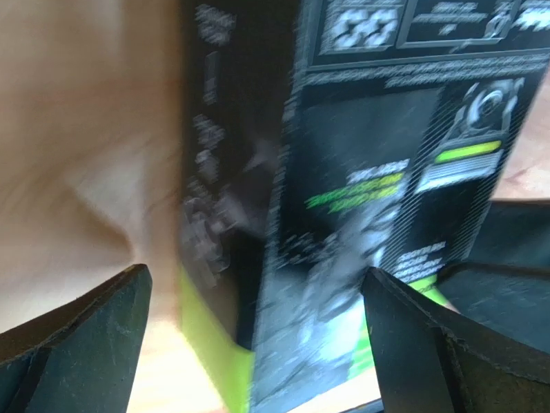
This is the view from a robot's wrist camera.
Prompt: Tell me the distance between point <20, 52> and point <204, 149>. (in centimetres) Digits only.
Response: 5.0

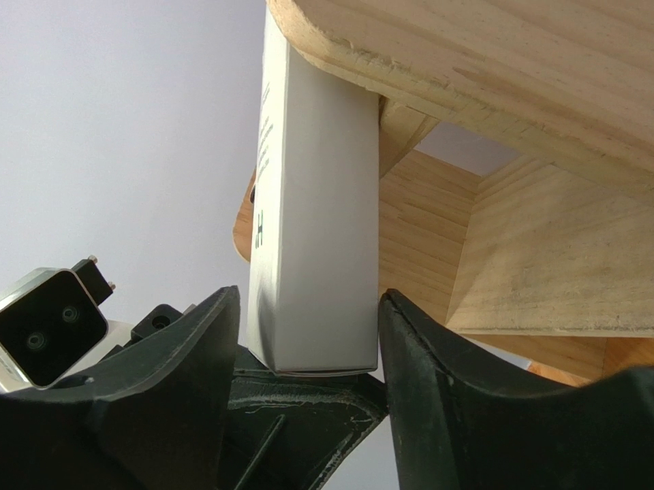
Prompt: Tell me the distance between point <163, 376> and point <130, 380>. (in centimetres) Digits only.
Response: 0.6

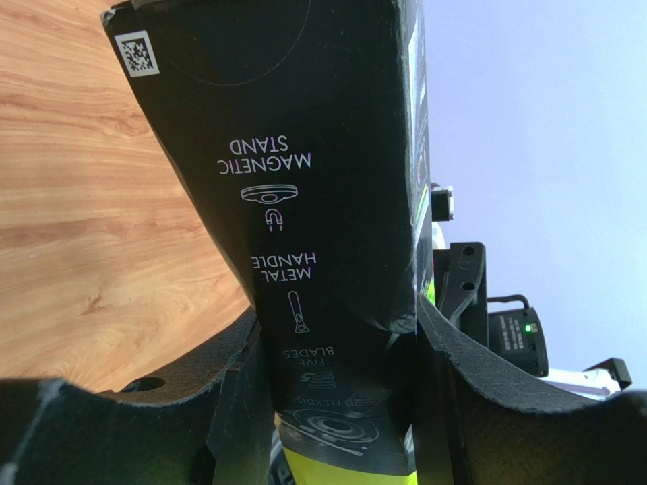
Prompt: Tell me the distance between point <402, 80> and point <511, 257>. (in centimetres) Digits only.
Response: 78.3

